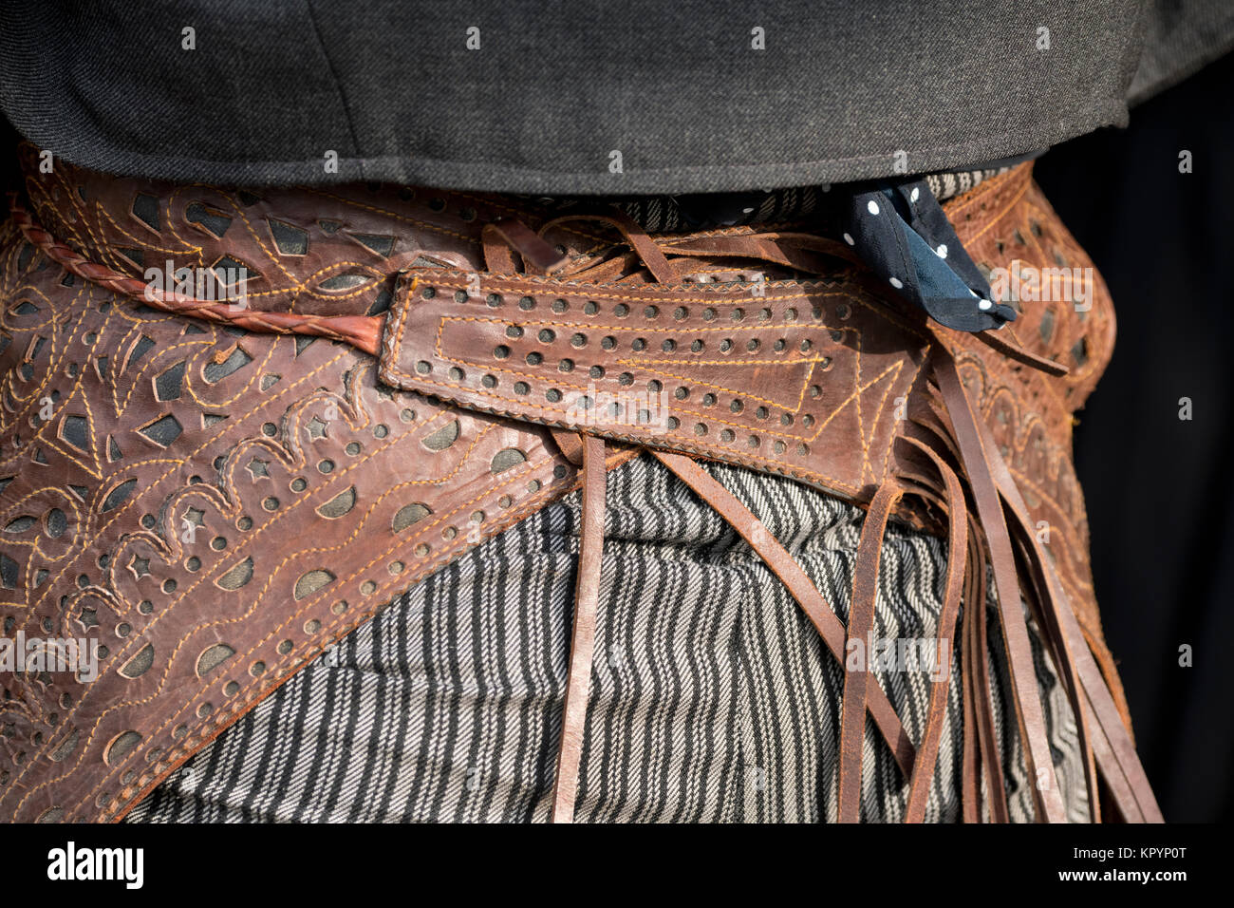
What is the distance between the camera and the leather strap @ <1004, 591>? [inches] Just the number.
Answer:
18.7
